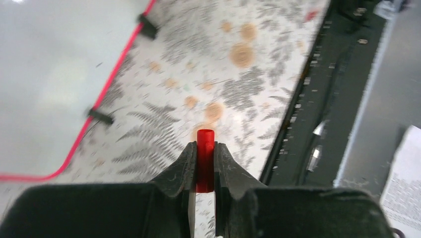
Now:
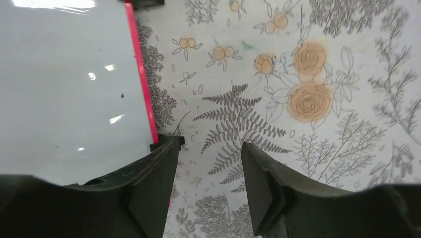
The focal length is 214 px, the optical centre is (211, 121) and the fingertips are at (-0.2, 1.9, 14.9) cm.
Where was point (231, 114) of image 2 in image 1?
[155, 122]
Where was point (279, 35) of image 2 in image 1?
[203, 92]
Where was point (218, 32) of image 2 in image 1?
[174, 72]
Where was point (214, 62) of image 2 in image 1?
[163, 86]
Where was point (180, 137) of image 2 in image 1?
[110, 121]
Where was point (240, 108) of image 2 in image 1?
[163, 120]
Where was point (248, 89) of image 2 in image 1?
[174, 111]
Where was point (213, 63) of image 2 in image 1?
[162, 86]
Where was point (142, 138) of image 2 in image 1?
[83, 106]
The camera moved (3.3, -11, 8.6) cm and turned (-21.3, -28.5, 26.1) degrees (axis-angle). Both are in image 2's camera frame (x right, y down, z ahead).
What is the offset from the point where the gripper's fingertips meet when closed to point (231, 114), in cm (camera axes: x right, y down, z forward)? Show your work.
In image 1: (155, 122)
Lens distortion: small
With the camera's turn undone = (155, 122) rotated by (21.3, 28.5, -26.1) degrees = (248, 42)
Parallax in y = 42 - 114 = -72 px
Pixels from centre = 42 - 121 = -79 px
Depth = (focal length * move down - pixels from centre * move ahead) / parallax = (214 * (-11) - (-79) * 8.6) / (-72) = (-2354 - (-679.4)) / (-72) = -1674.6 / (-72) = 23.3 cm
Right of the camera = (x - centre x) * depth / focal length = (231 - 211) * 23.3 / 214 = 2.2 cm
Down from the camera = (y - centre y) * depth / focal length = (114 - 121) * 23.3 / 214 = -0.8 cm
Offset = (right, down, depth) - fingertips = (2.2, -0.8, 23.3) - (-0.2, 1.9, 14.9) = (2.4, -2.7, 8.4) cm
Between the fingers? no
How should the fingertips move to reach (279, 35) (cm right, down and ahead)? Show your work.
In image 1: (203, 92)
Lens distortion: small
With the camera's turn undone = (203, 92) rotated by (21.3, 28.5, -26.1) degrees = (283, -24)
Parallax in y = -24 - 35 = -59 px
Pixels from centre = -24 - 121 = -145 px
Depth = (focal length * move down - pixels from centre * move ahead) / parallax = (214 * (-11) - (-145) * 8.6) / (-59) = (-2354 - (-1247)) / (-59) = -1107 / (-59) = 18.8 cm
Right of the camera = (x - centre x) * depth / focal length = (279 - 211) * 18.8 / 214 = 6.0 cm
Down from the camera = (y - centre y) * depth / focal length = (35 - 121) * 18.8 / 214 = -7.6 cm
Offset = (right, down, depth) - fingertips = (6.0, -7.6, 18.8) - (-0.2, 1.9, 14.9) = (6.2, -9.5, 3.9) cm
Between the fingers? no
